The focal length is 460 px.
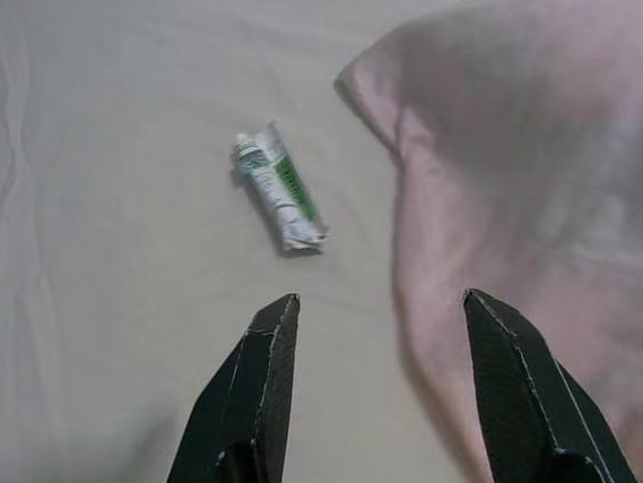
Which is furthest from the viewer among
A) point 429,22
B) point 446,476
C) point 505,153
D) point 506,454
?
point 429,22

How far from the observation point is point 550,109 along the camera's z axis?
0.289 m

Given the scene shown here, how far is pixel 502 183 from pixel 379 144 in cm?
12.4

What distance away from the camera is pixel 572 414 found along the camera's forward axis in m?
0.071

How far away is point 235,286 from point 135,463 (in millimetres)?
122

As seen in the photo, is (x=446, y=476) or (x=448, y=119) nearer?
(x=446, y=476)

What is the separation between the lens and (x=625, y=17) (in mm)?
285

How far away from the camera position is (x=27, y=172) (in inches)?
15.09

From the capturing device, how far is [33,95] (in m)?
0.443

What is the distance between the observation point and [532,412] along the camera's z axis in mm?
73

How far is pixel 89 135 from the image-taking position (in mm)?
412

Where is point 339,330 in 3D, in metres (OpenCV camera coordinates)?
(0.012, 0.058, 0.301)

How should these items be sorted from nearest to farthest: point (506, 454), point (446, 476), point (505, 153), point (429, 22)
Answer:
point (506, 454) < point (446, 476) < point (505, 153) < point (429, 22)

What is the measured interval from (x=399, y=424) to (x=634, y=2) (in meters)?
0.301

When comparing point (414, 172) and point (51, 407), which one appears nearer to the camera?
point (51, 407)

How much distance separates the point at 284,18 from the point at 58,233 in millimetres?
341

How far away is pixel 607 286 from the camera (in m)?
0.236

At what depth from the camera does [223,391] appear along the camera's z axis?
0.252 ft

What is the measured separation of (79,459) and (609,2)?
427 millimetres

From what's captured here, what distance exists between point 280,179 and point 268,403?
0.301 meters

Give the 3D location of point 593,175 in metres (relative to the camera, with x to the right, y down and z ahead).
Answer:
(0.154, -0.037, 0.258)

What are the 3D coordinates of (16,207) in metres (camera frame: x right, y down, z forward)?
(-0.239, -0.027, 0.360)

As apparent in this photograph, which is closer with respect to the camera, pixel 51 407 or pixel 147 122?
pixel 51 407
